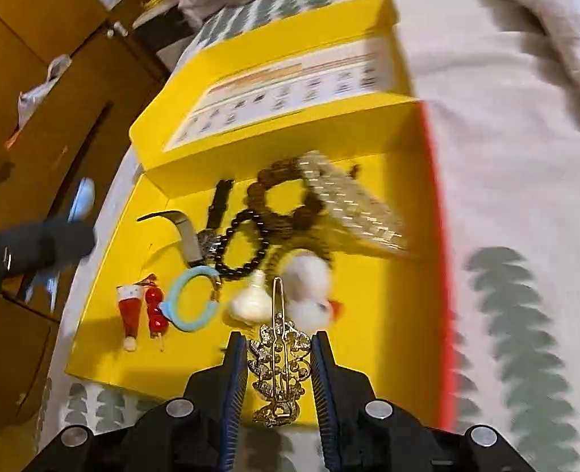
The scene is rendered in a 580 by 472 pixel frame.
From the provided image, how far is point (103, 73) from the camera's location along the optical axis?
48.69 inches

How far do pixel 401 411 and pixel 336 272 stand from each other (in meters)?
0.194

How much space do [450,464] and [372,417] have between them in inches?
0.88

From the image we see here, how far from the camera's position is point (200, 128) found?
0.405m

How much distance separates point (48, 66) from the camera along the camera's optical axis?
38.92 inches

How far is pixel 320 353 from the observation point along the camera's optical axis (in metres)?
0.104

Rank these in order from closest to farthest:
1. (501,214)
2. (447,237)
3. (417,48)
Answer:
(447,237)
(501,214)
(417,48)

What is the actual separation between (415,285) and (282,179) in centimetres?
17.7

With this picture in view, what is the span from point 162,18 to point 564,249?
162.5cm

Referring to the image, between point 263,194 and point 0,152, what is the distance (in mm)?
867

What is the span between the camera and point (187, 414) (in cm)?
7.2

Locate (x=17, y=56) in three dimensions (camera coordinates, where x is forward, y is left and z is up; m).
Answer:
(0.859, 0.970, 0.673)

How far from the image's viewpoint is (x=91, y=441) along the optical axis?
2.34 inches

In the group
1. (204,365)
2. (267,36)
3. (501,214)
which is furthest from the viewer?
(267,36)

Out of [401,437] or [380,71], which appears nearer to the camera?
[401,437]

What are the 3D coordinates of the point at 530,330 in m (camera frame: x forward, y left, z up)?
(0.187, -0.160, -0.059)

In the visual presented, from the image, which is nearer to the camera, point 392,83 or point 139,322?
point 392,83

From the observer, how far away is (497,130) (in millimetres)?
279

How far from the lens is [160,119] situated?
0.425 m

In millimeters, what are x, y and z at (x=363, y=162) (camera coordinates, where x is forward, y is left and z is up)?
(326, -70, 70)

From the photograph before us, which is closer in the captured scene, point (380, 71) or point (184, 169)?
point (380, 71)

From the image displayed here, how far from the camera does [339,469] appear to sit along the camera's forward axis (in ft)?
0.207

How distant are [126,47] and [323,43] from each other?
1.350 m
